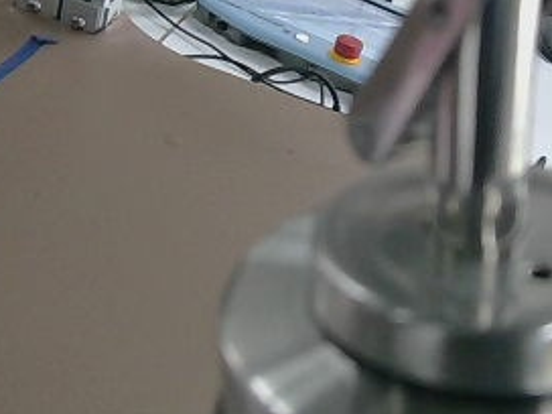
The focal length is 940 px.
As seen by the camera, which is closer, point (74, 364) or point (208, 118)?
point (74, 364)

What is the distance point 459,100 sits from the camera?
6.35 inches

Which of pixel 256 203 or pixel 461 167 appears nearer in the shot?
pixel 461 167

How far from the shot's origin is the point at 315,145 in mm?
643

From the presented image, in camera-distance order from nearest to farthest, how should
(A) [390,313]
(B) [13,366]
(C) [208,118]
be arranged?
(A) [390,313] → (B) [13,366] → (C) [208,118]

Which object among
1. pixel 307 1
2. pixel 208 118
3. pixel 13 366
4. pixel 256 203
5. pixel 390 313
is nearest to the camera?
pixel 390 313

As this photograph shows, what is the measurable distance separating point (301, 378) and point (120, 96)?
484 mm

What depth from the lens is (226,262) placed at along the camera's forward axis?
51.1 centimetres

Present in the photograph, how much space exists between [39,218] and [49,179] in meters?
0.04

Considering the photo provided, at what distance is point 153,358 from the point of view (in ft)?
1.44

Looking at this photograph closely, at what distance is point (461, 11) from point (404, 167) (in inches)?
1.90

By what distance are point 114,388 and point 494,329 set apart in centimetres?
29.3

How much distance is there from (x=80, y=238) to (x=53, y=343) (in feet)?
0.26

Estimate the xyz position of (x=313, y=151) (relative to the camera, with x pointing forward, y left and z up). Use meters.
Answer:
(0.634, -0.026, 0.038)

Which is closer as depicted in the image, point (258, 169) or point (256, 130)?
point (258, 169)

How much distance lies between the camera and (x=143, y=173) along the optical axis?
559 millimetres

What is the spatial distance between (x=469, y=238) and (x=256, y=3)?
0.88m

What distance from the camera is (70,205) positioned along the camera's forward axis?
516mm

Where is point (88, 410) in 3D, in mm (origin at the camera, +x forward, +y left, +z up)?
(405, 77, -85)

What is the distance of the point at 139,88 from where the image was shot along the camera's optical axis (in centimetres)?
63.8

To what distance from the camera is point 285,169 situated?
0.60 metres

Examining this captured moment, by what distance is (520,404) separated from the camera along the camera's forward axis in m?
0.15

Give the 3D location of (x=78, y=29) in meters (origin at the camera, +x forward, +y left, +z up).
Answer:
(0.669, 0.138, 0.125)
